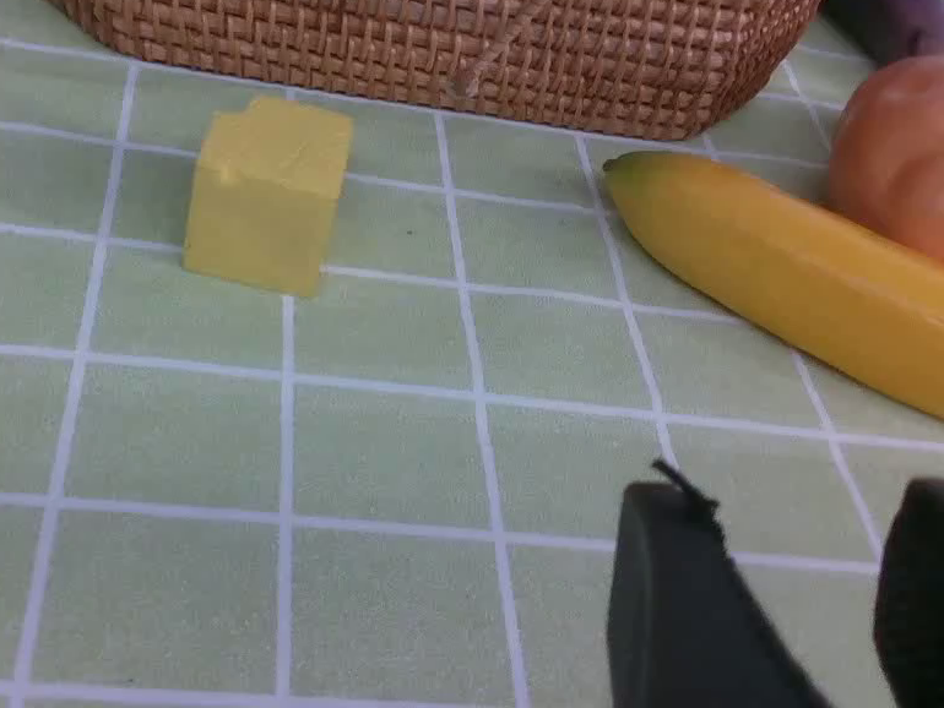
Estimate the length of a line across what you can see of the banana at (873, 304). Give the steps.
Actual size ≈ 3.8 cm
Edges: (848, 375), (895, 244)
Size in the image = sqrt((895 - 848)^2 + (375 - 244)^2) = 139 px
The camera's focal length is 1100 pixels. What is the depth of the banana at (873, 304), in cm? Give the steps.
Depth = focal length * actual size / size in the image = 1100 * 3.8 / 139 = 30.1 cm
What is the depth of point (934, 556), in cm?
10.4
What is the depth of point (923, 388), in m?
0.292
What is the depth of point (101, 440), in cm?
24.1
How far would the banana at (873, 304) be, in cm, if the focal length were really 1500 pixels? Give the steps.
Depth = focal length * actual size / size in the image = 1500 * 3.8 / 139 = 41.0 cm
